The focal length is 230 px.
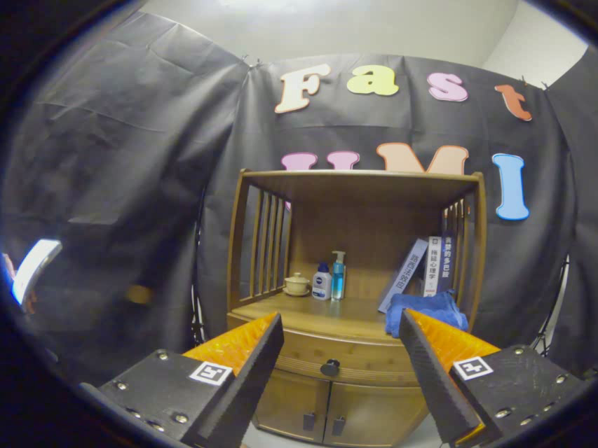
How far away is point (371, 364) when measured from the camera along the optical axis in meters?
0.37

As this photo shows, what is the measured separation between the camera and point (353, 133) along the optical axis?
853 mm

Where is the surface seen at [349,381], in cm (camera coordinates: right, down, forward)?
(8.8, 39.5, 37.8)

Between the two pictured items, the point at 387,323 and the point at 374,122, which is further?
the point at 374,122

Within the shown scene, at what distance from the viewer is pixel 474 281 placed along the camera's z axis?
13.17 inches

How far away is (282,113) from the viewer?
988 mm

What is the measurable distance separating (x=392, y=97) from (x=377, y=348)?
1.07 m

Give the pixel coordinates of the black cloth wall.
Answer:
(119,176)

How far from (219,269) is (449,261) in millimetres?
821

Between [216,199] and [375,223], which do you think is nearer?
[375,223]

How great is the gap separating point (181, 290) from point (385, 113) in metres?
1.19

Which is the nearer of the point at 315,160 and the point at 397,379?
the point at 397,379

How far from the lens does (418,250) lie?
54.0 cm

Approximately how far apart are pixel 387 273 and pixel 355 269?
113mm

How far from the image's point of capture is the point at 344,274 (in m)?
0.71

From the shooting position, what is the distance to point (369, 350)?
1.235ft

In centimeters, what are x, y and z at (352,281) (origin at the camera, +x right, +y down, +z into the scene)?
(18.1, 22.9, 76.2)

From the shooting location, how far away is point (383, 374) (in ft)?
1.16
